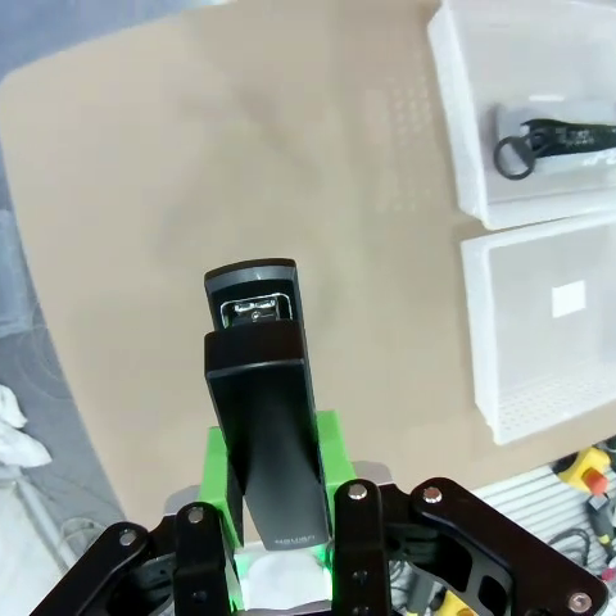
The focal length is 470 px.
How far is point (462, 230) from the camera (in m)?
0.440
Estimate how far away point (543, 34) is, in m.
0.370
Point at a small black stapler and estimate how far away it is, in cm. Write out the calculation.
Location: (257, 411)
Edge pixels: (215, 412), (313, 399)
Size in the image = sqrt((313 - 215)^2 + (412 - 399)^2) = 99 px
Actual size: about 2.6 cm
Distance = focal length * actual size / size in the image = 470 * 2.6 / 99 = 12.3 cm
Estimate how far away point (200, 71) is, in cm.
38.9
